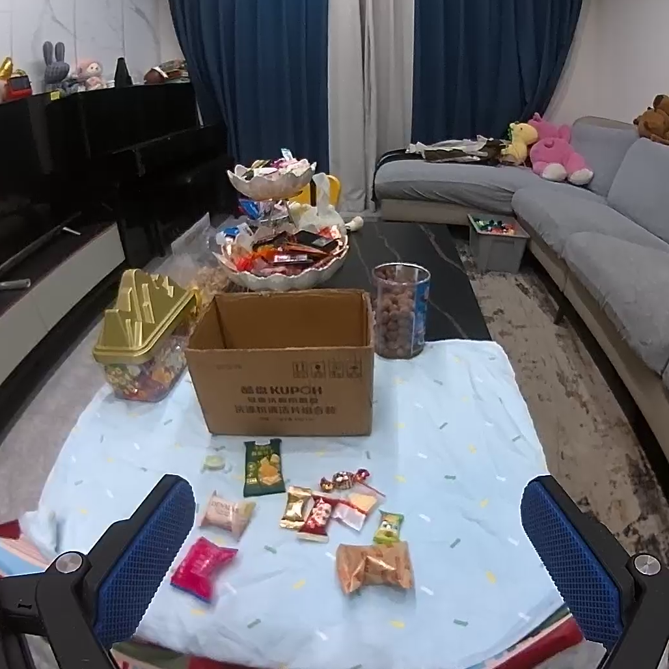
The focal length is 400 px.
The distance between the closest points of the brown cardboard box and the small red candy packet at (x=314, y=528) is 4.0 inches.
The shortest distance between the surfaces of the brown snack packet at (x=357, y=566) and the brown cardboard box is 6.7 inches.
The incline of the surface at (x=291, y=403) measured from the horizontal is 88 degrees.
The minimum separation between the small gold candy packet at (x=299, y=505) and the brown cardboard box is 3.4 inches.
